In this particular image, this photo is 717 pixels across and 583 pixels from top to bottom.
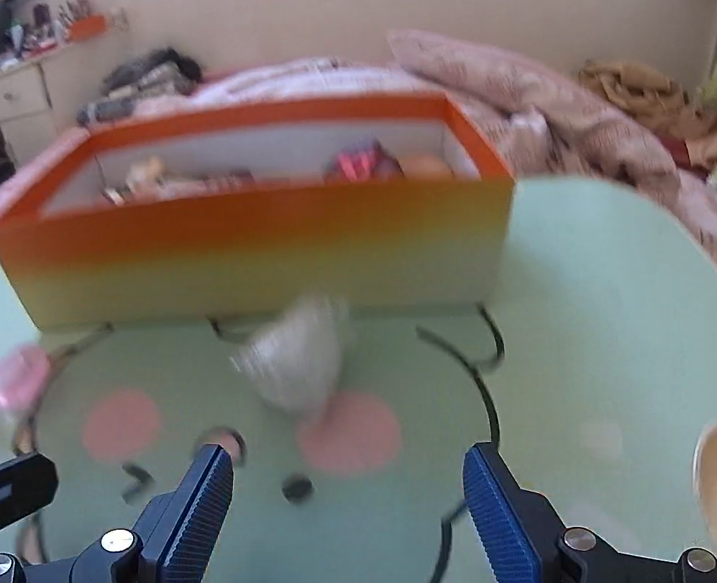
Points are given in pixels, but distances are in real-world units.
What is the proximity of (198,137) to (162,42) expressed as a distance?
4.587ft

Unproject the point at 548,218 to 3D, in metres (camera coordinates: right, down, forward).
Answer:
(0.123, -0.050, 0.268)

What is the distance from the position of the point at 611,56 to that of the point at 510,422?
121.9 centimetres

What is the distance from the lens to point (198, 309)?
0.194 m

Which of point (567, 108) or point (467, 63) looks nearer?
point (567, 108)

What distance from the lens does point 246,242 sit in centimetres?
17.1

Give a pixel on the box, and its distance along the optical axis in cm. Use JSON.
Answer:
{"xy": [260, 238], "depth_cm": 17.0}

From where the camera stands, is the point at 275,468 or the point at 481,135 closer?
the point at 275,468

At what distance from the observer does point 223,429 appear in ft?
0.509

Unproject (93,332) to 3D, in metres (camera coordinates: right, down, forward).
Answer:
(-0.136, 0.018, 0.197)

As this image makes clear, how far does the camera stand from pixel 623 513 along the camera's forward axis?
0.400ft

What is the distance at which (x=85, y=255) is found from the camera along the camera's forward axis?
6.62 inches

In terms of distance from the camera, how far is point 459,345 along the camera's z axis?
0.186 metres

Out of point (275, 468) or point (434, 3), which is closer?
point (275, 468)

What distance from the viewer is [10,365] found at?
0.158 m

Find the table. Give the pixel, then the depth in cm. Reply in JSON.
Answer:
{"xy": [600, 294], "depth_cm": 21.1}

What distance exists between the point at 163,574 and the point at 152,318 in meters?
0.155

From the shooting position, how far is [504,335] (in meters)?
0.190

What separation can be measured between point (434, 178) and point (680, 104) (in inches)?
36.10

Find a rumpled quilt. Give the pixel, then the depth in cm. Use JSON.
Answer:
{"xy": [528, 84], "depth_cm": 40.7}
